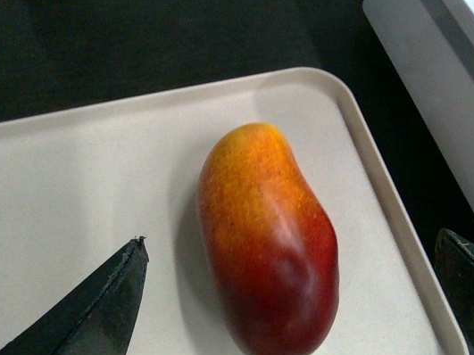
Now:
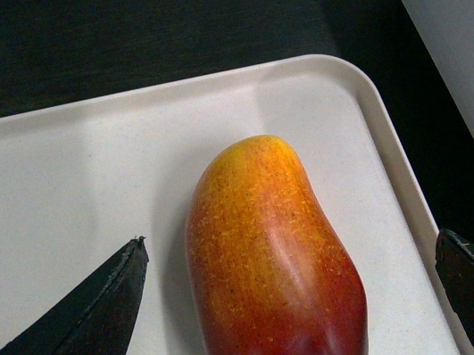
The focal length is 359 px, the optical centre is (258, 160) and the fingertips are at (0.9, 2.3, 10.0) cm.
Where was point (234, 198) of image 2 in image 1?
[235, 161]
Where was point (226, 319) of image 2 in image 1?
[227, 245]
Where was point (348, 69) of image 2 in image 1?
[330, 79]
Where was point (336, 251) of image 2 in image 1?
[313, 202]
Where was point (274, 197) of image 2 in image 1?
[265, 161]
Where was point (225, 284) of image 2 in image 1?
[227, 219]
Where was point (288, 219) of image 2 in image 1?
[276, 176]
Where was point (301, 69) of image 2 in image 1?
[291, 78]
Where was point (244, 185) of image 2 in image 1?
[242, 152]
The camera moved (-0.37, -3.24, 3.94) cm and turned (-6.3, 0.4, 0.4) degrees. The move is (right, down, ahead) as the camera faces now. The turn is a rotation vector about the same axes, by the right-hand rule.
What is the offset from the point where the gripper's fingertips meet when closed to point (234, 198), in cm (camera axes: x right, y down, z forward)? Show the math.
Same point in image 1: (235, 161)
Lens distortion: small
Corrected for the turn = (235, 161) rotated by (6.3, -0.4, -0.4) degrees = (232, 122)
Parallax in y = 122 - 198 = -76 px
Pixels from centre = 122 - 160 = -38 px
Depth = (focal length * move down - pixels from centre * move ahead) / parallax = (359 * (-3.24) - (-38) * 3.94) / (-76) = (-1163.16 - (-149.72)) / (-76) = -1013.44 / (-76) = 13.3 cm
Right of the camera = (x - centre x) * depth / focal length = (234 - 258) * 13.3 / 359 = -0.9 cm
Down from the camera = (y - centre y) * depth / focal length = (198 - 160) * 13.3 / 359 = 1.4 cm
From the fingertips = (right, down, depth) - fingertips = (-0.9, 1.4, 13.3) - (0.9, 2.3, 10.0) = (-1.8, -0.9, 3.3) cm
Would closing now pinch that exact spot? no
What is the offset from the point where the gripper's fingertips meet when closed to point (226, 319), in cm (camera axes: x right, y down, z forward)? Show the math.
Same point in image 1: (227, 245)
Lens distortion: small
Corrected for the turn = (227, 245) rotated by (6.3, -0.4, -0.4) degrees = (226, 204)
Parallax in y = 204 - 319 = -115 px
Pixels from centre = 204 - 160 = 44 px
Depth = (focal length * move down - pixels from centre * move ahead) / parallax = (359 * (-3.24) - 44 * 3.94) / (-115) = (-1163.16 - 173.36) / (-115) = -1336.52 / (-115) = 11.6 cm
Right of the camera = (x - centre x) * depth / focal length = (226 - 258) * 11.6 / 359 = -1.0 cm
Down from the camera = (y - centre y) * depth / focal length = (319 - 160) * 11.6 / 359 = 5.1 cm
From the fingertips = (right, down, depth) - fingertips = (-1.0, 5.1, 11.6) - (0.9, 2.3, 10.0) = (-1.9, 2.8, 1.6) cm
Would closing now pinch that exact spot? no
